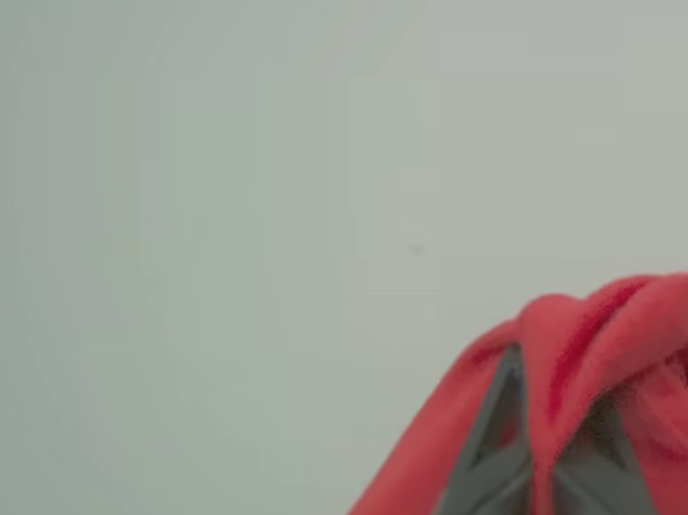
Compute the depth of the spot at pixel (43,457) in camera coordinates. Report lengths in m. 0.652 metres
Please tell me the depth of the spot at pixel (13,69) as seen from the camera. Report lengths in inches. 23.2 inches
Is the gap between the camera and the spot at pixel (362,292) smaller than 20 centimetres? no
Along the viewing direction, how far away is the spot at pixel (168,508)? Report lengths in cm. 60.5 centimetres
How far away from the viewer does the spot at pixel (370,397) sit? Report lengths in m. 0.506 metres
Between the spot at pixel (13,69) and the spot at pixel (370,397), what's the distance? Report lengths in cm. 35.6 centimetres
